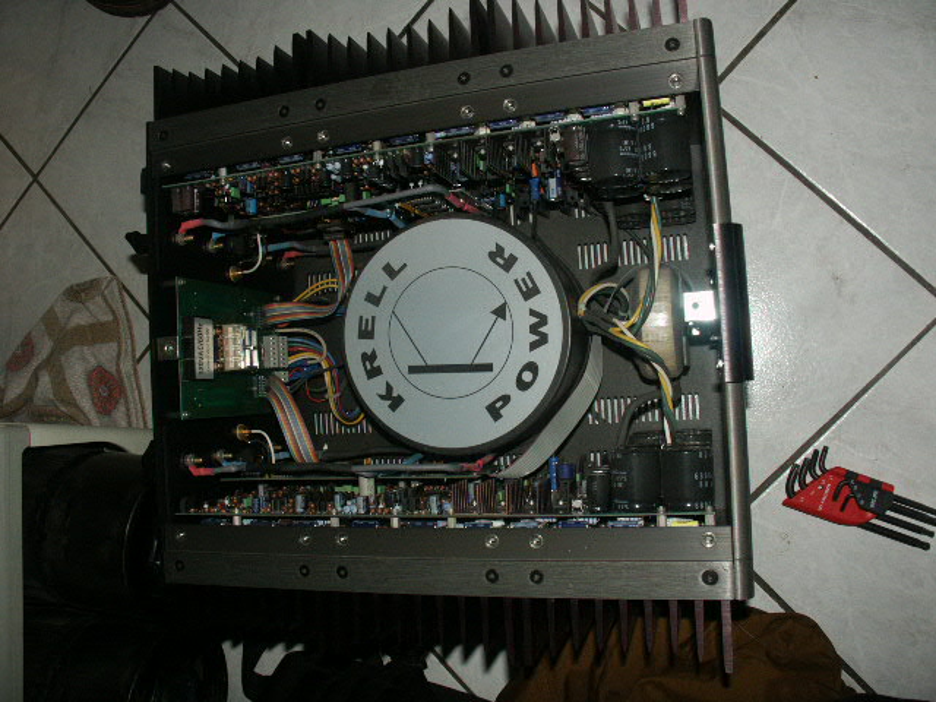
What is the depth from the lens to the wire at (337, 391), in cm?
74.3
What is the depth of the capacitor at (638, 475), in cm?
54.0
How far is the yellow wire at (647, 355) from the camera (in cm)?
59.7
